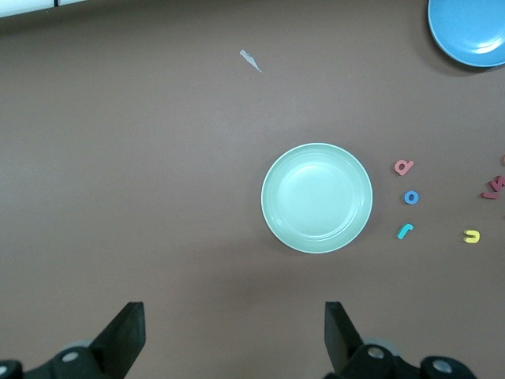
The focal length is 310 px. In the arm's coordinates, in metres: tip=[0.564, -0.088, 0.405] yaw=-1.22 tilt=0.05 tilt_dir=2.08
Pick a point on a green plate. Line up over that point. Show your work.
Green plate: pixel (316, 198)
Spot straight below the gripper: (261, 205)
Error right in the image ≈ 0.101 m
Error up in the image ≈ 0.012 m
Image right, in the arm's axes = (cos(yaw), sin(yaw)) = (cos(-1.22), sin(-1.22)) = (0.344, -0.939)
Image up, in the arm's axes = (-sin(yaw), cos(yaw)) = (0.939, 0.344)
Move = error right * image right + error up * image up = 0.101 * (0.344, -0.939) + 0.012 * (0.939, 0.344) = (0.046, -0.091) m
Target = tip + move = (0.564, -0.088) + (0.046, -0.091) = (0.610, -0.179) m
Length of the move = sqrt(0.046^2 + (-0.091)^2) = 0.102 m
Lined up to begin with (within 0.02 m)? 0.102 >= 0.02, so no
